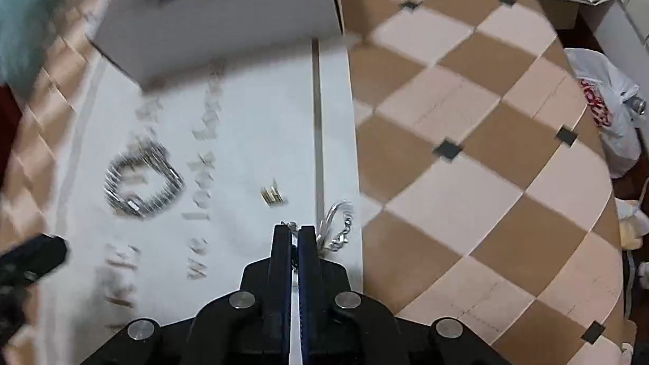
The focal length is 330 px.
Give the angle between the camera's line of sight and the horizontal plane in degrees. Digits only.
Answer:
70
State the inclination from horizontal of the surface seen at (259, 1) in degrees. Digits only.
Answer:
89
